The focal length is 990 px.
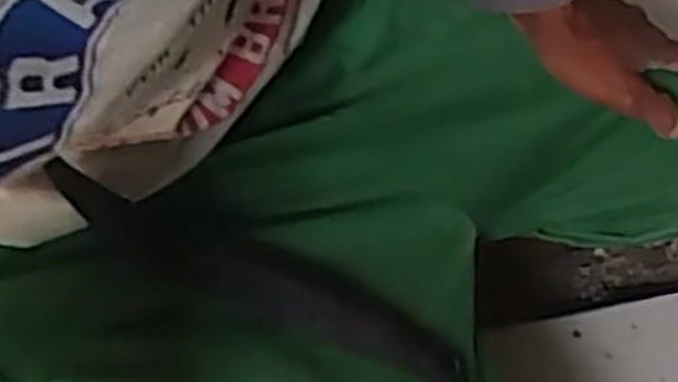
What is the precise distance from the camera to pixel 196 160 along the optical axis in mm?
530

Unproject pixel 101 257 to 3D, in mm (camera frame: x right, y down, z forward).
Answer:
(-107, 30, 487)

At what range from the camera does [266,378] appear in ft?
1.585

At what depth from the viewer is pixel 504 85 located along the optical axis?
68.7 cm

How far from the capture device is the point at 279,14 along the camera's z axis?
19.39 inches

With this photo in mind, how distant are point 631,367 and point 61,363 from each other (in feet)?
1.355

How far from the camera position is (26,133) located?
291 mm

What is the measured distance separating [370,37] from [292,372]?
25.3 centimetres

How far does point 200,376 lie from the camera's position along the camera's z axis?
479 millimetres

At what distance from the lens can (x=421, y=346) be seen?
542 mm

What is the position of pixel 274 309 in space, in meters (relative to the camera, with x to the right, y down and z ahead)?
(-0.031, 0.060, 0.515)

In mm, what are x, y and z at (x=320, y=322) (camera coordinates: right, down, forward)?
(-8, 68, 522)

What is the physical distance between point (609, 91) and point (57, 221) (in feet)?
1.186

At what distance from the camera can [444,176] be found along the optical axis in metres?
0.644

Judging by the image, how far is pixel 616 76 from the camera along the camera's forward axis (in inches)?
25.80
